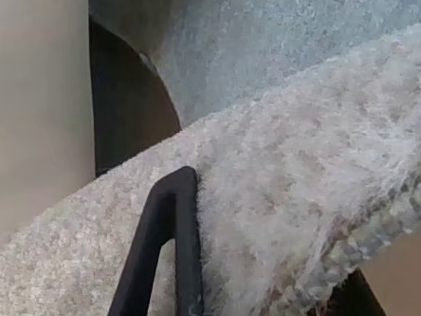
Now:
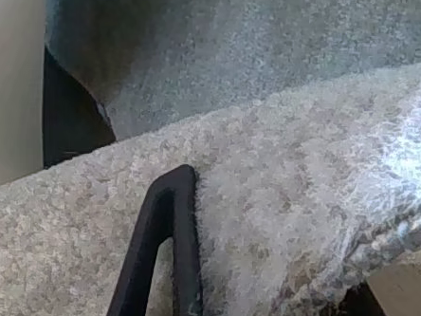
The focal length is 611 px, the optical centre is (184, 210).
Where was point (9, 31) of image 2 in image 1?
out of view
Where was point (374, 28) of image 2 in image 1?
out of view
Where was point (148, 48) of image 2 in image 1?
out of view
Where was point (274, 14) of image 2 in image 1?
out of view
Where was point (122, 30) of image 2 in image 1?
out of view
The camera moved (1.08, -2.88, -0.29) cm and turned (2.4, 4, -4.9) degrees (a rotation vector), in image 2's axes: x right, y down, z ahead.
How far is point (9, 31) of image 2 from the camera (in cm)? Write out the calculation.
In image 1: out of view, so can't triangulate
Depth by eye ≈ 28.0 cm
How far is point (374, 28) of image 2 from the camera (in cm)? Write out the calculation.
In image 1: out of view, so can't triangulate
Depth by eye ≈ 32.1 cm
